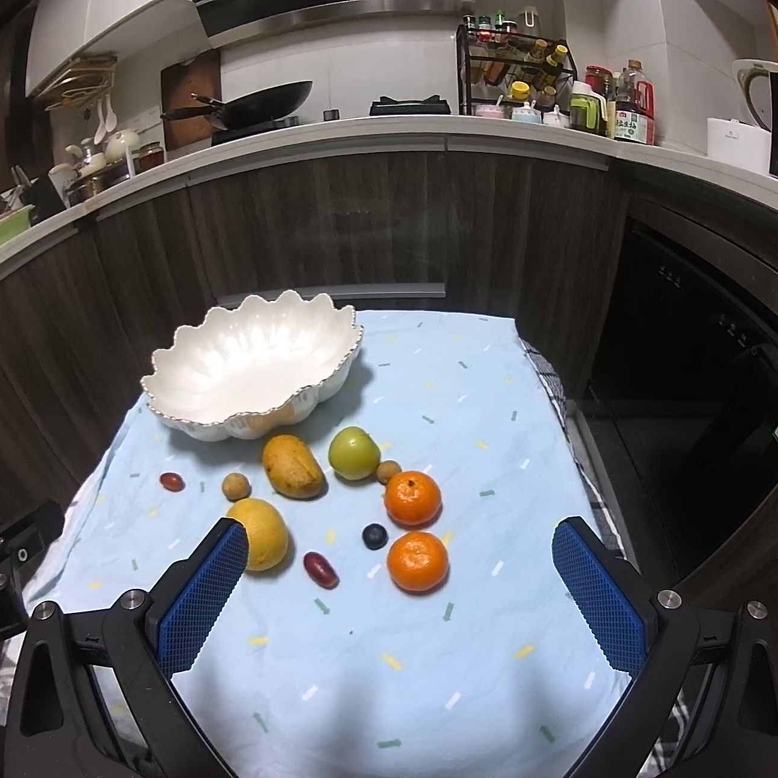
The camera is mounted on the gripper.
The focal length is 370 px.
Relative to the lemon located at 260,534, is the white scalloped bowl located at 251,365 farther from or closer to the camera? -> farther
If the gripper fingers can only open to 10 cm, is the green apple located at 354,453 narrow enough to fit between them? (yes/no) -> yes
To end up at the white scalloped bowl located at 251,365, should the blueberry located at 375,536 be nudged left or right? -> left
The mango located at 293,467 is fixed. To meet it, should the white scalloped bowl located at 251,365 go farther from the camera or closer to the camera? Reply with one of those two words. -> closer
